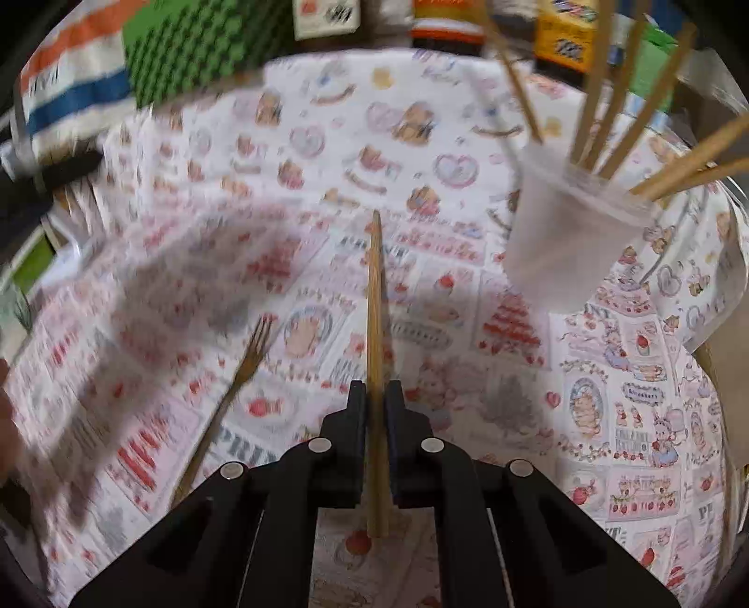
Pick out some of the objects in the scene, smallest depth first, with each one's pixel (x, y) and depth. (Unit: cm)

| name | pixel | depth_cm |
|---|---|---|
| white plastic cup | [570, 225] | 12.6 |
| brown fork | [254, 353] | 15.6 |

